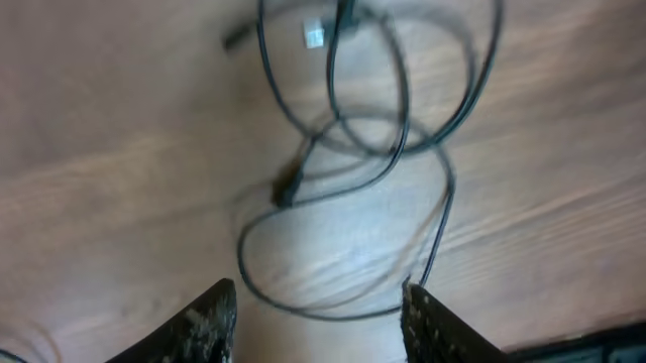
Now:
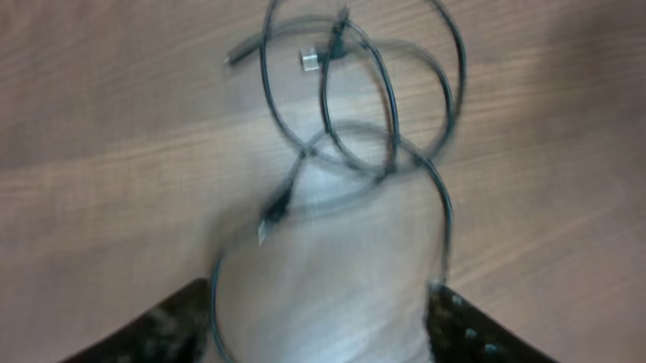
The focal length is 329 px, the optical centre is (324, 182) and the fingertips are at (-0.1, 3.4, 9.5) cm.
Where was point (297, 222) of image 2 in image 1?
[307, 198]
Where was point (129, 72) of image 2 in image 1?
[121, 60]
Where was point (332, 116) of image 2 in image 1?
[341, 103]
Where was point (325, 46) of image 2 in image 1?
[332, 19]
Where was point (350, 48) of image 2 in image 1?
[362, 21]
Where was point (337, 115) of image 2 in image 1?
[346, 102]
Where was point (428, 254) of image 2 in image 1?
[427, 221]
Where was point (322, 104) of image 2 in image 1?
[329, 90]
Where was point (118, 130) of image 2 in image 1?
[128, 123]
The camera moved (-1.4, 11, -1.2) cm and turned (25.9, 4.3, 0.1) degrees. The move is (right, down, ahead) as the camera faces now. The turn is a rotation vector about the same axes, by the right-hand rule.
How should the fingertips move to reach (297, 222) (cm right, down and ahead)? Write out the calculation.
Match in image 1: (307, 198)
Lens distortion: small
With the camera's turn undone = (307, 198) rotated by (-25.9, -4.3, -0.1) degrees = (278, 363)
Shift in y = 363 - 222 = 141 px
Pixels from centre = 363 - 182 = 181 px
Depth = (focal length · move down - pixels from centre · move ahead) / shift = (329 · 11 - 181 · (-1.2)) / 141 = (3619 - (-217.2)) / 141 = 3836.2 / 141 = 27.2 cm
Right of the camera = (x - centre x) · depth / focal length = (297 - 324) · 27.2 / 329 = -2.2 cm
Down from the camera = (y - centre y) · depth / focal length = (222 - 182) · 27.2 / 329 = 3.3 cm
Offset = (right, down, depth) - fingertips = (-2.2, 3.3, 27.2) - (-0.1, 3.4, 9.5) = (-2.1, -0.1, 17.7) cm
Between the fingers? no
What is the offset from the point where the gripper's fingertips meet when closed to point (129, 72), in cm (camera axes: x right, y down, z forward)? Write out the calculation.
Match in image 1: (121, 60)
Lens distortion: small
With the camera's turn undone = (121, 60) rotated by (-25.9, -4.3, -0.1) degrees = (99, 212)
Shift in y = 212 - 72 = 140 px
Pixels from centre = 212 - 182 = 30 px
Depth = (focal length · move down - pixels from centre · move ahead) / shift = (329 · 11 - 30 · (-1.2)) / 140 = (3619 - (-36)) / 140 = 3655 / 140 = 26.1 cm
Right of the camera ≈ -15.6 cm
Down from the camera ≈ -8.9 cm
Offset = (right, down, depth) - fingertips = (-15.6, -8.9, 26.1) - (-0.1, 3.4, 9.5) = (-15.5, -12.3, 16.6) cm
Between the fingers? no
